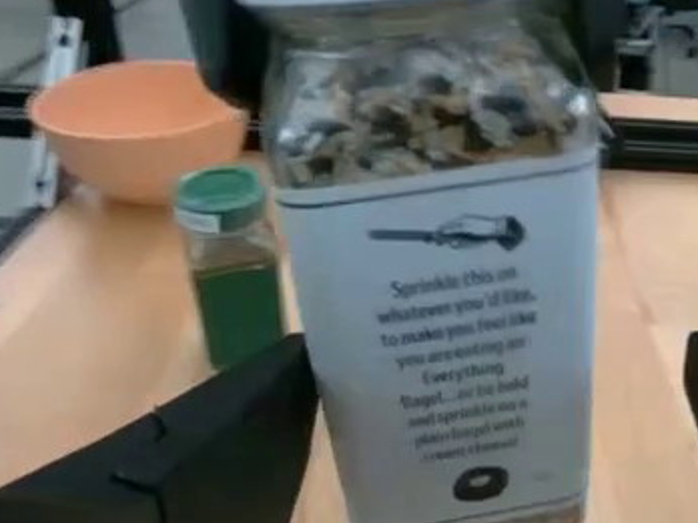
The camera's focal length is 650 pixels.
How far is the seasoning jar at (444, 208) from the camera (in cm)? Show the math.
Physical size ≈ 4.2 cm
Endpoints: (285, 234), (596, 184)
Apparent size = √((596 - 285)² + (234 - 184)²) = 315 px
Distance from the camera = focal length × physical size / apparent size = 650 × 4.2 / 315 = 8.7 cm
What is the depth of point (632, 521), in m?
0.291
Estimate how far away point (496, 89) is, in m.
0.080
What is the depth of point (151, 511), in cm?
5.7
